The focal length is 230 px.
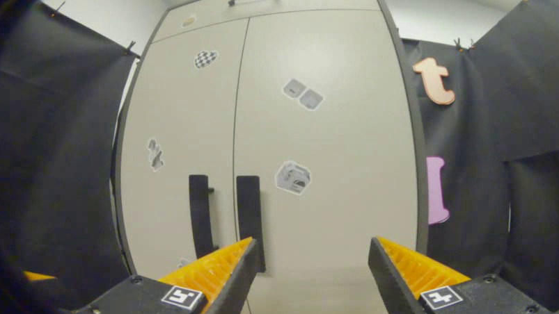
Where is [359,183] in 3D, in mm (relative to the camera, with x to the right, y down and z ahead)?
(101, 39, 269)

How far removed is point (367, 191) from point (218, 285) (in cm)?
22.7

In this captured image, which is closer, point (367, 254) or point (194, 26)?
point (367, 254)

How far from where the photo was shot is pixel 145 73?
378 millimetres

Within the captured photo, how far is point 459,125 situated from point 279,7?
86.4 centimetres

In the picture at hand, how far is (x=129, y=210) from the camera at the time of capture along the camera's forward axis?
0.341 meters

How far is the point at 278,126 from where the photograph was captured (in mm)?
302

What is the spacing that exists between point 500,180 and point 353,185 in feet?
3.004

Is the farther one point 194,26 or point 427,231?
point 194,26

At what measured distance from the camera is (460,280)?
6.3 cm

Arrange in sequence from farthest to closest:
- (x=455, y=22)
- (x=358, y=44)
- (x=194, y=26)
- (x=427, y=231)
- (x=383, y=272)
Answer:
(x=455, y=22) → (x=194, y=26) → (x=358, y=44) → (x=427, y=231) → (x=383, y=272)

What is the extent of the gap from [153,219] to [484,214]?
3.727 ft

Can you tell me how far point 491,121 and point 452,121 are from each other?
22.7 cm

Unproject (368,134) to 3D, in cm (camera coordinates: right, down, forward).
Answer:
(11.6, -3.4, 27.4)

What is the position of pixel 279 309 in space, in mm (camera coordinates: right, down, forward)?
(-11, 269, 272)

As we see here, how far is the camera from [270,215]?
28.9 cm

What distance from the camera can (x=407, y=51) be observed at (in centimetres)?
83.2

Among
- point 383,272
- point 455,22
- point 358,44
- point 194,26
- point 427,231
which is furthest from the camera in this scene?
point 455,22

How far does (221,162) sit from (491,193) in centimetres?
104.1

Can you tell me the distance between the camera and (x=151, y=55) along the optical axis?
1.272ft

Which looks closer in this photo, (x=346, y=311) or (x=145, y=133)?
(x=346, y=311)

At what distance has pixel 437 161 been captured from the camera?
71.5cm

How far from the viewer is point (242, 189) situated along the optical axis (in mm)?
263
